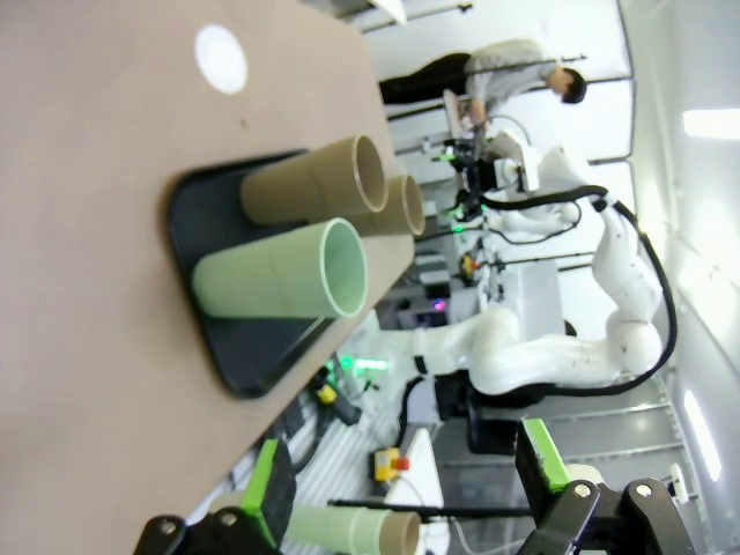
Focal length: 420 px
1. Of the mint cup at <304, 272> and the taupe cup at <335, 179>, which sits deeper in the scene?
the taupe cup
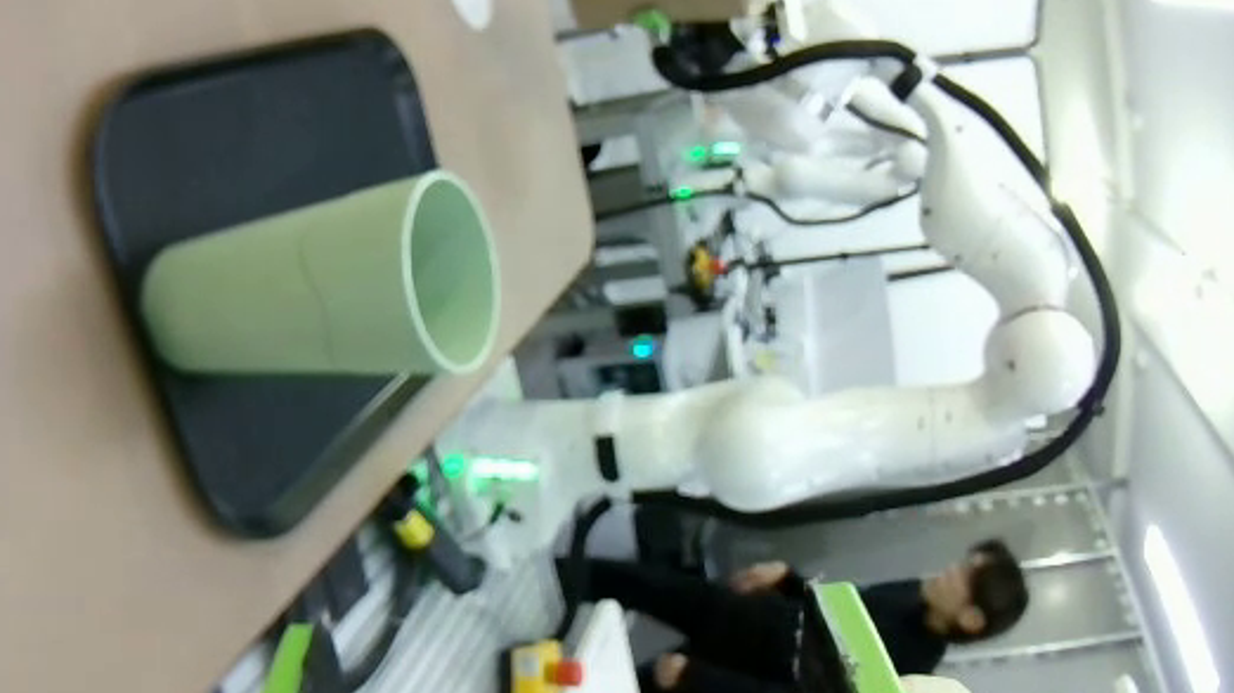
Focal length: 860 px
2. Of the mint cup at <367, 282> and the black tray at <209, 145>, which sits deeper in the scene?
the black tray
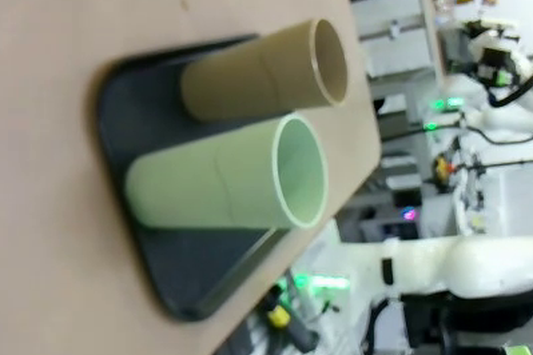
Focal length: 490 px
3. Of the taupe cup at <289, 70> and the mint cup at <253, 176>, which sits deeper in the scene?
the taupe cup
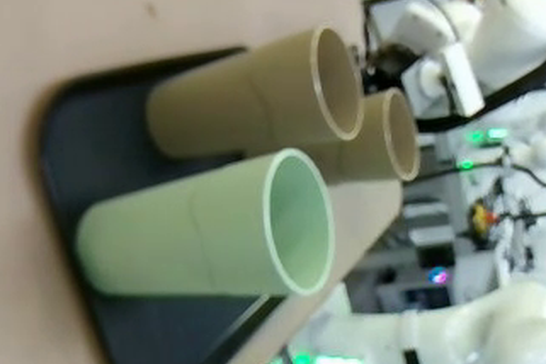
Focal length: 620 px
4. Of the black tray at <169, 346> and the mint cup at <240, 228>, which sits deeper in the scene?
the black tray
